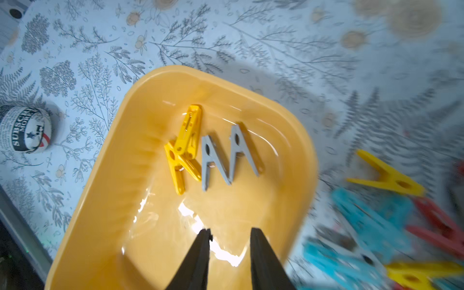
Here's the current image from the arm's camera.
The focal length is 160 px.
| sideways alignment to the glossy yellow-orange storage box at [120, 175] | 10.9 cm left |
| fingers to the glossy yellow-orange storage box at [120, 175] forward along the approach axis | 6.7 cm |
